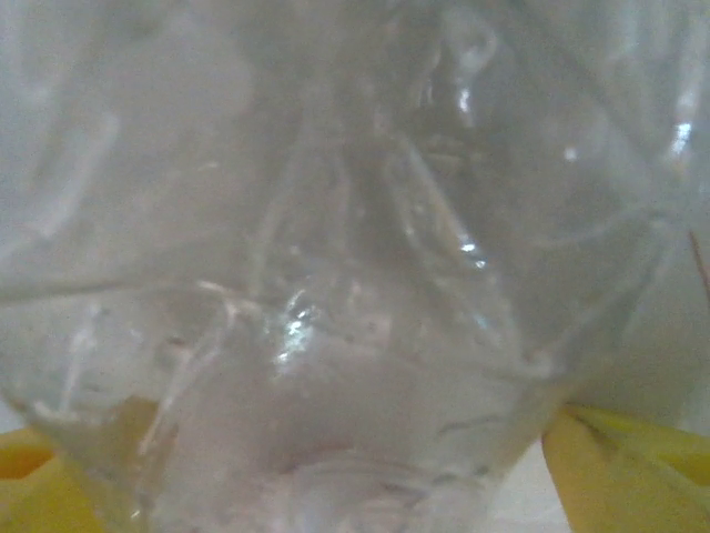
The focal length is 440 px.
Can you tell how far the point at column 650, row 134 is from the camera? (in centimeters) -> about 6.3 centimeters
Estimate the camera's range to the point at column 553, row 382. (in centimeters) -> about 8.4 centimeters
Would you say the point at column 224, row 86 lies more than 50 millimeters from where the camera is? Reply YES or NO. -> YES
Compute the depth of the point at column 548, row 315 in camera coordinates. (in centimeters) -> about 8.0 centimeters
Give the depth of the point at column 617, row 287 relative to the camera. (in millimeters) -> about 74 millimeters
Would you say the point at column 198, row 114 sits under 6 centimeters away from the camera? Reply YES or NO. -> NO
